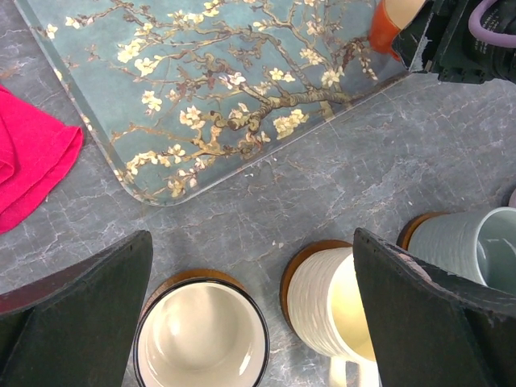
Should the end effector go left or right so it's aligned with the grey-green cup at pixel <488, 245>?
right
Should the end effector go left or right so it's aligned with the white cup at pixel <201, 348>?
left
Should the end effector go left or right so it's aligned with the orange-brown coaster at pixel <407, 231>?
right
How far in front of the tool tip does the orange-brown coaster at pixel <407, 231> sit along the gripper's pointing direction, ignoring sideways offset?
5.0 in
If we only count the gripper's forward direction, how far is the grey-green cup at pixel <488, 245> from the fingertips?
4.1 in
How far forward is the white cup at pixel <201, 348>, measured from the fingertips along where the gripper points?
0.4 in
